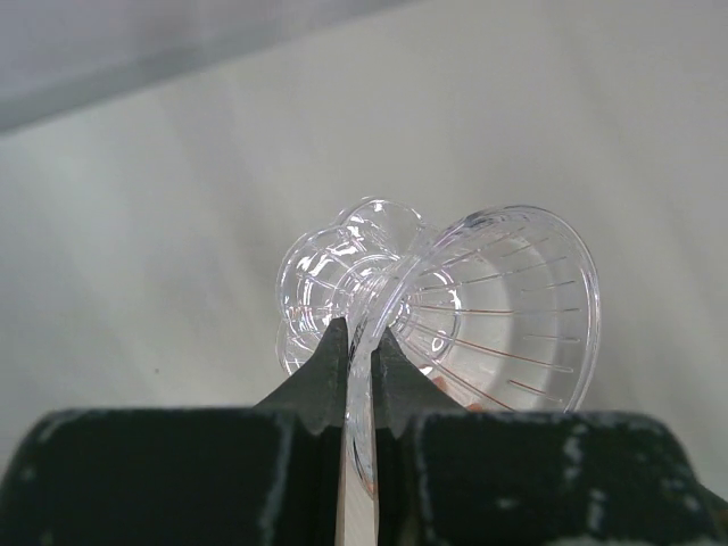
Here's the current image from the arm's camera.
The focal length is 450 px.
Which sits closer to the camera, the spot at pixel x=130, y=36 or the spot at pixel x=654, y=362, in this frame?
Answer:
The spot at pixel x=130, y=36.
Which is more close to camera, the spot at pixel x=124, y=25 or the spot at pixel x=352, y=81?
Answer:
The spot at pixel x=124, y=25.
what depth is the spot at pixel x=262, y=255 at
[centimetres]
Answer:
30.6 cm.
what depth is the spot at pixel x=542, y=51 at
[centimetres]
Answer:
36.9 cm.
At what distance from the camera does the spot at pixel x=35, y=203 appear (centimetres)?
Answer:
27.5 cm.
What is the true 3D distance from the spot at pixel x=262, y=255 to the spot at pixel x=124, y=25 (centimetres)?
Answer:
16.6 cm.
